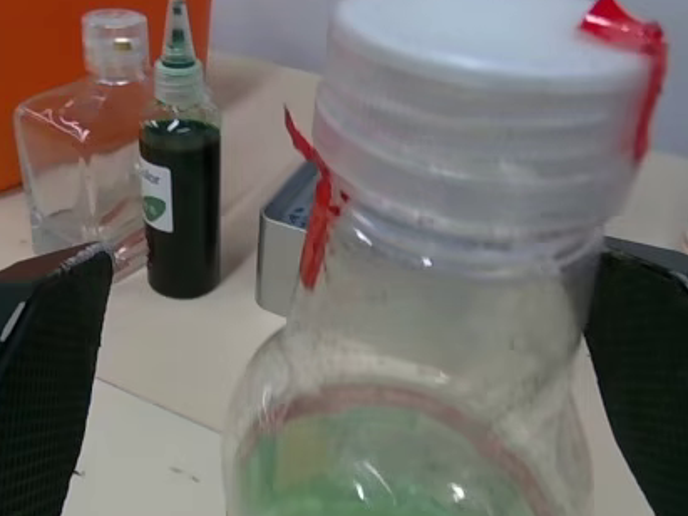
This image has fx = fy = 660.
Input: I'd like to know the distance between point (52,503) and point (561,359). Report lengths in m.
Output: 0.061 meters
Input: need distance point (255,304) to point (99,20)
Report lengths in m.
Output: 0.155 meters
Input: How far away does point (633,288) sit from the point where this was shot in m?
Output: 0.085 meters
